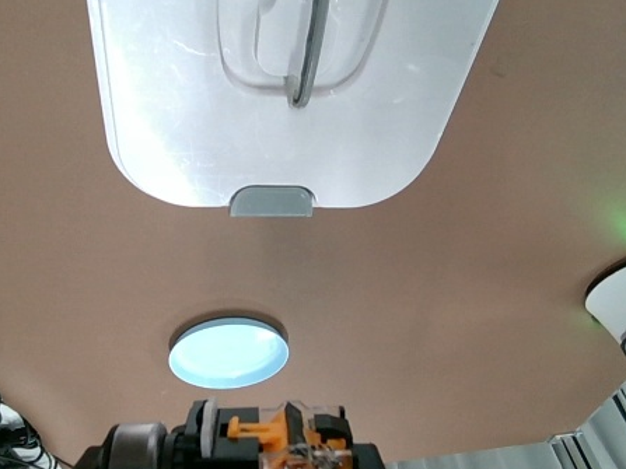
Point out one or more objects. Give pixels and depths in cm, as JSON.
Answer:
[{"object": "light-blue plate", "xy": [228, 352], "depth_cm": 80.9}, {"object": "white box", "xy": [291, 55], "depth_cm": 33.8}]

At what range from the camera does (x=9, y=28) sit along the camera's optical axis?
43.2 cm

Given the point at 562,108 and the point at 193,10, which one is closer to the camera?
the point at 193,10

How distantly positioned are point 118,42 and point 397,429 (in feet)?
3.359

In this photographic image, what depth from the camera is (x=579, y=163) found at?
661 mm

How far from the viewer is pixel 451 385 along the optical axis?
40.52 inches

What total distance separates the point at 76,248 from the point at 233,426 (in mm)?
542

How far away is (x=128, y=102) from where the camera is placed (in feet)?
1.111

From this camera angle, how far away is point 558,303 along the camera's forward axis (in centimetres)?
87.6

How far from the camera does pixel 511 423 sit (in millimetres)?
1215

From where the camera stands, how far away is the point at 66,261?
2.053 feet

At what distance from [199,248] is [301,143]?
0.306m

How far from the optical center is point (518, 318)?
89.2 centimetres

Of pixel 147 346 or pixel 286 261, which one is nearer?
pixel 286 261

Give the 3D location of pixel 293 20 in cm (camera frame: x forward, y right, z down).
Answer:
(32.3, -1.2, -12.4)

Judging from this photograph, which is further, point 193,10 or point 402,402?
point 402,402

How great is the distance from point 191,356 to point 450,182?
17.63 inches

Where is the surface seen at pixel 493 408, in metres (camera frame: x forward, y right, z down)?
(1.136, 0.373, 0.362)
